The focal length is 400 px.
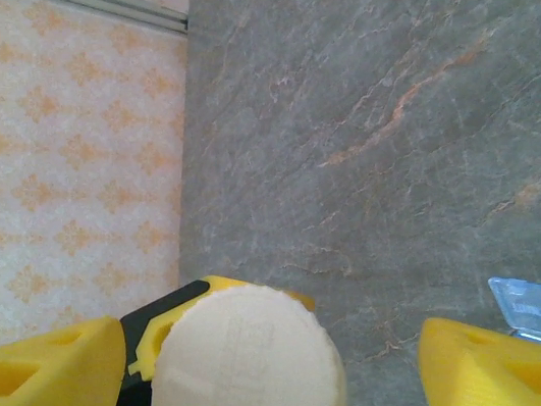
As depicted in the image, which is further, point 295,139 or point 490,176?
point 295,139

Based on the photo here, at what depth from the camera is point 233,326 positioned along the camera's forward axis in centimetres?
9.0

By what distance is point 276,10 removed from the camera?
17.81 inches

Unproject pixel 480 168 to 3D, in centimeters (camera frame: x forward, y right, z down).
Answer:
(25.4, 13.5, -2.2)

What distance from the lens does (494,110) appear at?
24.6 cm

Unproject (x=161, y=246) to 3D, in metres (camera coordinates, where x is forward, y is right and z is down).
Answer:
(0.742, -0.202, 0.080)

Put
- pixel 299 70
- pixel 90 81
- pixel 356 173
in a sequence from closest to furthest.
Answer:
pixel 356 173 → pixel 299 70 → pixel 90 81

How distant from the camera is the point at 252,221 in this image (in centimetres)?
48.6

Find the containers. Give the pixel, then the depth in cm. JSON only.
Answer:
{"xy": [529, 310], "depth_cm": 19.7}

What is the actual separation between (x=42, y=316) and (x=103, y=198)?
8.24 inches

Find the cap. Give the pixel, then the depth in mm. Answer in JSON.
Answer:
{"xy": [247, 364], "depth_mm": 87}

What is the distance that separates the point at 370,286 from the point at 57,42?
24.83 inches

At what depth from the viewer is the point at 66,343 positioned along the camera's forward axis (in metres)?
0.078

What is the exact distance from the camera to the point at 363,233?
0.336m

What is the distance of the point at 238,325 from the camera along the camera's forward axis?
0.090m

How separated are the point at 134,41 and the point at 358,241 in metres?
0.590

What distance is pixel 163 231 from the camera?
74.5 centimetres

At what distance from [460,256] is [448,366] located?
0.205 meters

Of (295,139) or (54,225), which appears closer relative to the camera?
(295,139)
